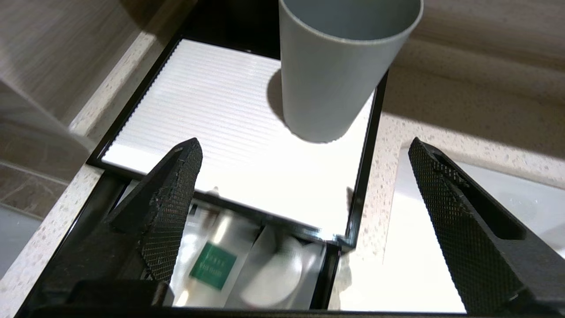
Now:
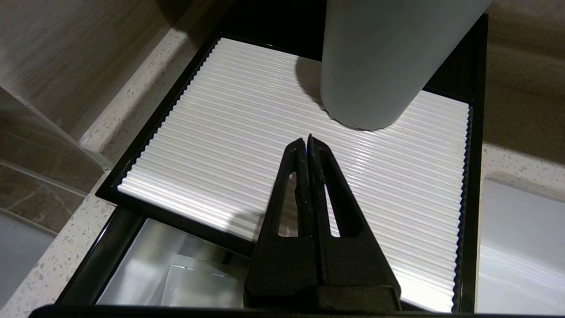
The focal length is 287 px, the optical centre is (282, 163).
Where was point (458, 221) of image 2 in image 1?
[357, 172]
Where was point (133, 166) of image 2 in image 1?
[113, 142]
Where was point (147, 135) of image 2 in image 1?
[123, 119]
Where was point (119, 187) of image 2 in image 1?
[103, 159]
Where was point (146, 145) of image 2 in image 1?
[123, 127]
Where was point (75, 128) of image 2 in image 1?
[65, 116]
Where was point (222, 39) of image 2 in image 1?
[183, 40]
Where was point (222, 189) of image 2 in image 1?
hidden
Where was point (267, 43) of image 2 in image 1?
[222, 43]
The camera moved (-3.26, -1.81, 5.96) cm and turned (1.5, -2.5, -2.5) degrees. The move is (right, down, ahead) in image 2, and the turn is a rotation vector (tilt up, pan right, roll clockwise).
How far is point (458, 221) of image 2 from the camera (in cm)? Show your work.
In image 1: (357, 172)
Lens distortion: small
Corrected for the turn = (357, 172) rotated by (-1.5, 2.5, 2.5) degrees = (370, 183)
Parallax in x = 370 - 458 = -88 px
Pixels from centre = 370 - 282 = 88 px
Depth = (focal length * move right - pixels from centre * move ahead) / parallax = (287 * (-3.26) - 88 * 5.96) / (-88) = (-935.62 - 524.48) / (-88) = -1460.1 / (-88) = 16.6 cm
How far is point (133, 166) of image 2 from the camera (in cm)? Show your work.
In image 1: (113, 142)
Lens distortion: small
Corrected for the turn = (113, 142) rotated by (-1.5, 2.5, 2.5) degrees = (131, 143)
Parallax in y = 143 - 166 = -23 px
Pixels from centre = 143 - 163 = -20 px
Depth = (focal length * move down - pixels from centre * move ahead) / parallax = (287 * (-1.81) - (-20) * 5.96) / (-23) = (-519.47 - (-119.2)) / (-23) = -400.27 / (-23) = 17.4 cm
